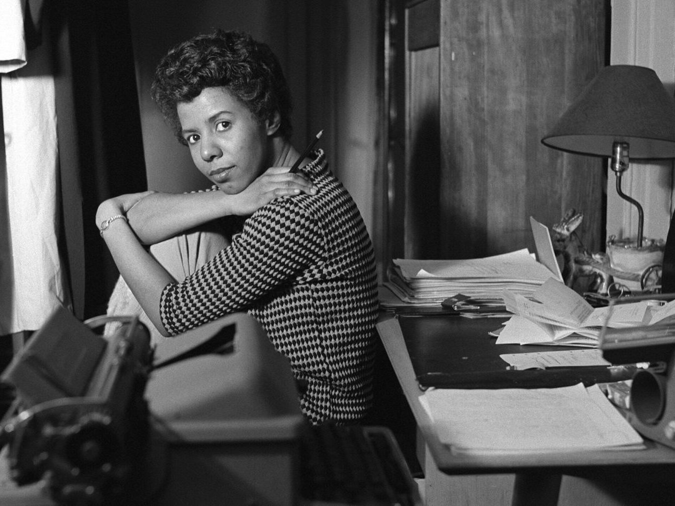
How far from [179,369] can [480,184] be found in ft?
5.70

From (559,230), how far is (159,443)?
65.5 inches

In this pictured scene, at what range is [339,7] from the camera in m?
3.93

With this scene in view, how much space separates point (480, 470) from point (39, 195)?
4.44 feet

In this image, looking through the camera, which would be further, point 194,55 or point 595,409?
point 194,55

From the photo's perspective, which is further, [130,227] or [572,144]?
[572,144]

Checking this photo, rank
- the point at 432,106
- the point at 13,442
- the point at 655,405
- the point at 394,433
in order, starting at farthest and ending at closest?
the point at 432,106 → the point at 394,433 → the point at 655,405 → the point at 13,442

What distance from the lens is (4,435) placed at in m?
0.76

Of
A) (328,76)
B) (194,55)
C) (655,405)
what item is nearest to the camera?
(655,405)

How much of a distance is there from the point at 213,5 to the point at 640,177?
2118 millimetres

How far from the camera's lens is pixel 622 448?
43.1 inches

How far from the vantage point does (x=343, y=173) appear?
405 cm

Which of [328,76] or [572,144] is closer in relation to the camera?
[572,144]

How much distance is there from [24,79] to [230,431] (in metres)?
1.40

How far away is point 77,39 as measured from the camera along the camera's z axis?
2257mm

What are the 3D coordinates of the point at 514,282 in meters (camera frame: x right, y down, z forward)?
(0.46, 0.07, 2.11)

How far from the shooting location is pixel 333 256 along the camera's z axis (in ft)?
5.27

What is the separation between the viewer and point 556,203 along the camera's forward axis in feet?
8.37

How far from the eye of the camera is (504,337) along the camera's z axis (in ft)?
5.50

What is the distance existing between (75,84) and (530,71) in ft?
4.38

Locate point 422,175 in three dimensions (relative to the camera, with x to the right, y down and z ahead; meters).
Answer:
(0.29, -0.27, 2.82)

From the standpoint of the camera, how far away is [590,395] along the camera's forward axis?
1.28 m

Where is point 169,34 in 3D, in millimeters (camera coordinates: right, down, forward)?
(-759, -987, 3652)
